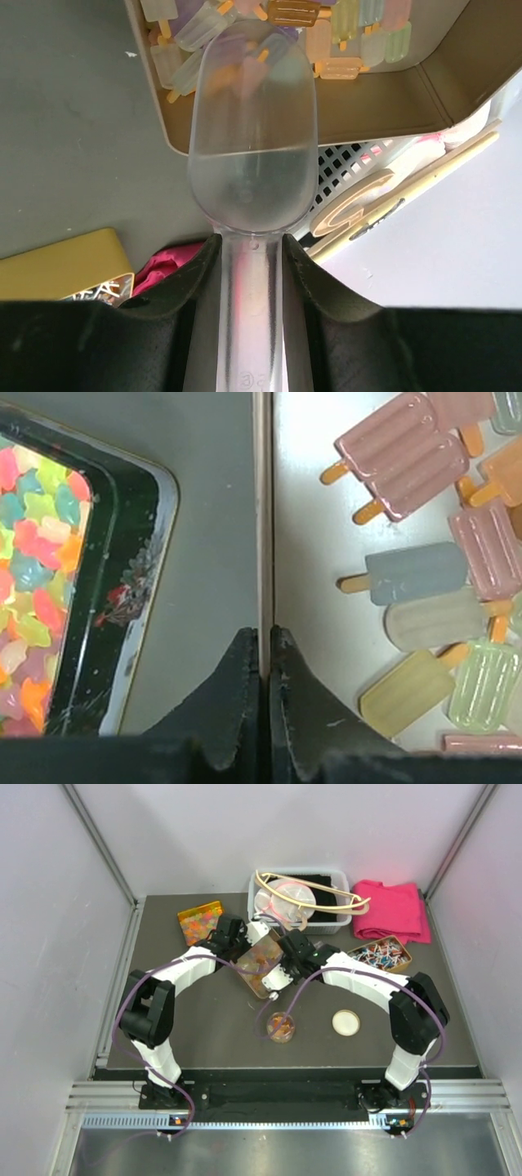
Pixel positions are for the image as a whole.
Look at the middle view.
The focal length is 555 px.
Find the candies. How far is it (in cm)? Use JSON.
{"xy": [483, 514], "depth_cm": 15.0}
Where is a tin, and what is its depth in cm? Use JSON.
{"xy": [115, 592], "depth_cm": 24.0}
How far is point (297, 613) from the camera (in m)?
0.16
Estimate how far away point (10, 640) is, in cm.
29.9
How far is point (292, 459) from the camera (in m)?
0.15
